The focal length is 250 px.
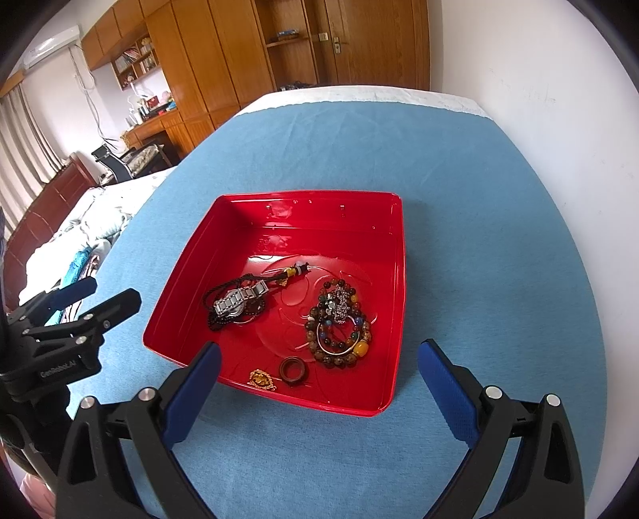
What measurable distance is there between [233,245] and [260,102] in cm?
87.7

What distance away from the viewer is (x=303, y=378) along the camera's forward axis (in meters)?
0.221

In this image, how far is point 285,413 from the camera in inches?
8.09

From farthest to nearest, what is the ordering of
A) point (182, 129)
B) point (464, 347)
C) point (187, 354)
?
point (182, 129), point (187, 354), point (464, 347)

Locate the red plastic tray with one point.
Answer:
[393, 280]

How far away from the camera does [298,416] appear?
0.664 ft

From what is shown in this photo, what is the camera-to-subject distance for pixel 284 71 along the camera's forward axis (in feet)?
5.636

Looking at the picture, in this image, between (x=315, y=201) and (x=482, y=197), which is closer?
(x=315, y=201)

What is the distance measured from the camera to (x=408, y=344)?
0.229 meters

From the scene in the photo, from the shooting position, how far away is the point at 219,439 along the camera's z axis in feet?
0.630

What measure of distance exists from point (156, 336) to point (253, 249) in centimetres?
17.5

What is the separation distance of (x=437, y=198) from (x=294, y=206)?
0.226m

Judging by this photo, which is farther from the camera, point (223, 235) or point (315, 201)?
point (223, 235)

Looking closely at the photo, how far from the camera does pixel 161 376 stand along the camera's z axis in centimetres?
23.6

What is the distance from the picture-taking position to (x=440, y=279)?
0.870 ft

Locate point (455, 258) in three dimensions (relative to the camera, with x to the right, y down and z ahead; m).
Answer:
(0.174, -0.016, 0.279)

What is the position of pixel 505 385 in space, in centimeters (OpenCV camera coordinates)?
(19.5, 12.1, 18.0)

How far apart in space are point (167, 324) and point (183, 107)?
2.720m
